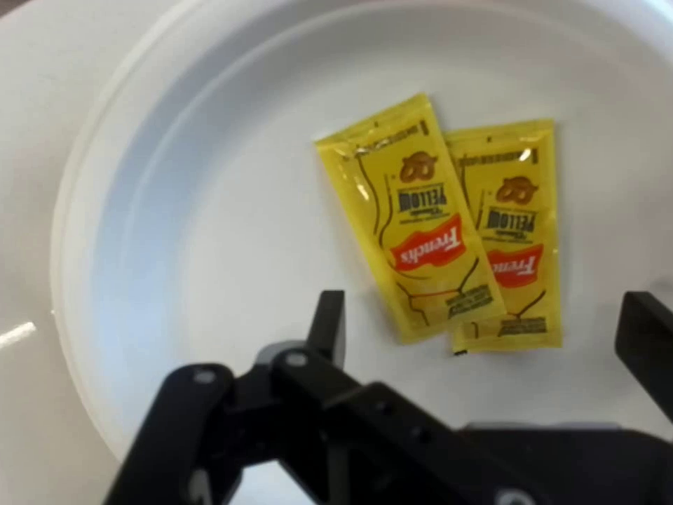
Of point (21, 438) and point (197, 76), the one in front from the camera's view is point (197, 76).
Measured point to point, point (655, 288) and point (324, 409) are 13.6 centimeters apart.
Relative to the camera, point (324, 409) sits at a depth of 9.5 centimeters.
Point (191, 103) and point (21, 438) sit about 14.6 centimeters from each other.
